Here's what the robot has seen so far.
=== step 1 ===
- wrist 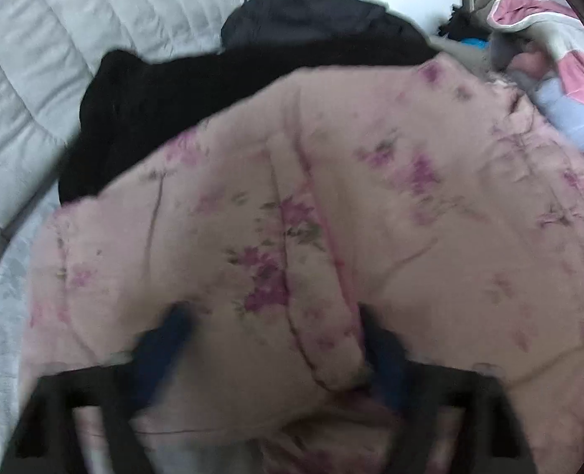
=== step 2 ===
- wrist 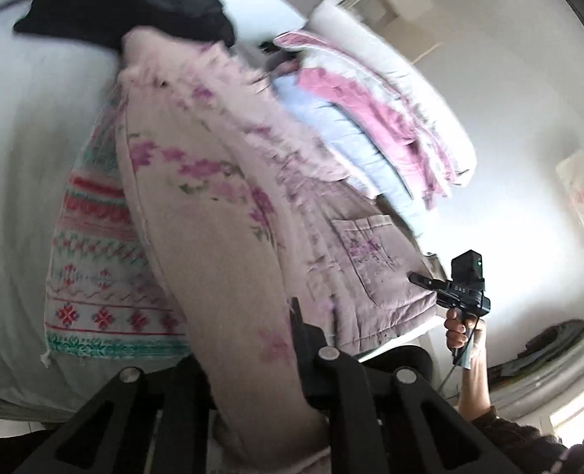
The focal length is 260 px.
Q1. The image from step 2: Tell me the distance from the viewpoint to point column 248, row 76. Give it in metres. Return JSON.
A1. {"estimate_m": 0.533}

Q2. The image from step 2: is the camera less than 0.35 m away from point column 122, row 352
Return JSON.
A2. {"estimate": true}

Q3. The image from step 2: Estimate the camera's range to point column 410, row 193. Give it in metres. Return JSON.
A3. {"estimate_m": 0.931}

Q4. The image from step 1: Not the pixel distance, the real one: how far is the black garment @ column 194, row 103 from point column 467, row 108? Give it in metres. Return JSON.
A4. {"estimate_m": 0.272}

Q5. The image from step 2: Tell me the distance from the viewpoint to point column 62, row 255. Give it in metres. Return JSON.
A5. {"estimate_m": 0.149}

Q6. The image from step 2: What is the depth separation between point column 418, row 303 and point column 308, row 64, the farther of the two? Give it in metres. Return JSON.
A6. {"estimate_m": 0.207}

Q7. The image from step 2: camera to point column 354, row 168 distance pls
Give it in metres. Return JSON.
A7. {"estimate_m": 0.875}

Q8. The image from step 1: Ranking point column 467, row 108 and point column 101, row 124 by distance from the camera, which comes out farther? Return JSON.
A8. {"estimate": "point column 101, row 124"}

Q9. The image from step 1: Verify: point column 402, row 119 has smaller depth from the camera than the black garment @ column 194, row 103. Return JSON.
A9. {"estimate": true}

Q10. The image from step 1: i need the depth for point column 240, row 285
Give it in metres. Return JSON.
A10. {"estimate_m": 0.094}

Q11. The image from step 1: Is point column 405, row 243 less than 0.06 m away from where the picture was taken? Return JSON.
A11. {"estimate": false}

